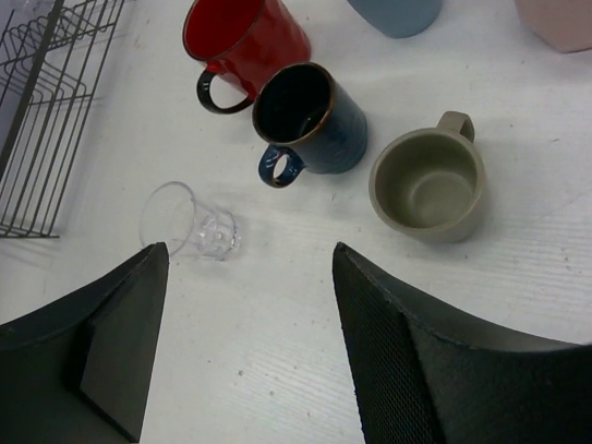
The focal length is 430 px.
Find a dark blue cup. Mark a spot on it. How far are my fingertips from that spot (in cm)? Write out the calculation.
Where the fingertips would meet: pixel (247, 240), depth ≈ 14.9 cm
Dark blue cup: pixel (324, 148), depth ≈ 29.1 cm
Ahead = object depth - fingertip depth = 29.1 - 14.9 = 14.2 cm
Right of the fingertips ≈ 5.0 cm
Down from the fingertips ≈ -4.5 cm
Distance = √(ahead² + right² + down²) = √(14.2² + 5.0² + (-4.5)²) = 15.7 cm
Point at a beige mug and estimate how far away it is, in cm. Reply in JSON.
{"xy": [429, 176], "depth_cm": 29.2}
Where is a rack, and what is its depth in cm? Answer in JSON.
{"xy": [16, 79], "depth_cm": 76.6}
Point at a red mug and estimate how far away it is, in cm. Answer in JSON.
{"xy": [222, 23], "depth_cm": 39.8}
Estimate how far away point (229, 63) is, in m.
0.35
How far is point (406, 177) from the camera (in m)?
0.29
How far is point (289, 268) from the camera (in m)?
0.34
